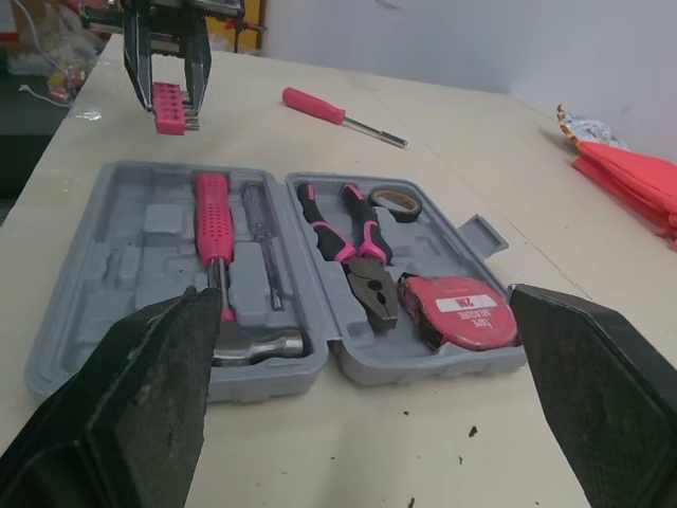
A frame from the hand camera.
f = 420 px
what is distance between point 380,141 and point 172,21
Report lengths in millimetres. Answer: 306 millimetres
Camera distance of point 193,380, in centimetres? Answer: 7.9 centimetres
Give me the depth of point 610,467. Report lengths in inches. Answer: 2.5 inches
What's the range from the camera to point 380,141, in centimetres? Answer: 53.0 centimetres
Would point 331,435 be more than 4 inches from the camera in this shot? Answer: Yes
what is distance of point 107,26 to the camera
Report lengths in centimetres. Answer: 27.0 centimetres
